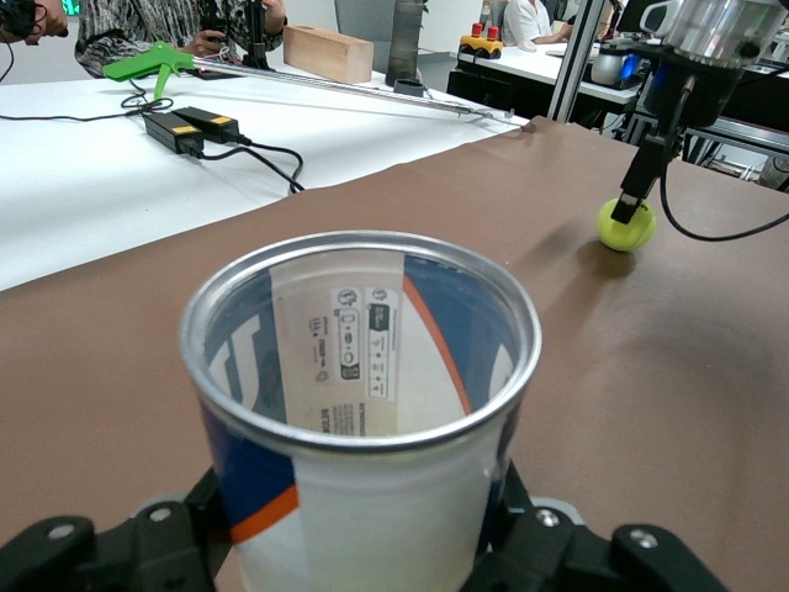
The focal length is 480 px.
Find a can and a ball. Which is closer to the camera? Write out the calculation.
Can: at (365, 407), depth ≈ 18.3 cm
Ball: at (628, 230), depth ≈ 57.9 cm
Comparison: 18.3 < 57.9
Closer to the camera: can
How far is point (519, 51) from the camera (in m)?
2.06
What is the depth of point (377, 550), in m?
0.10
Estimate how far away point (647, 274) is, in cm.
56.8
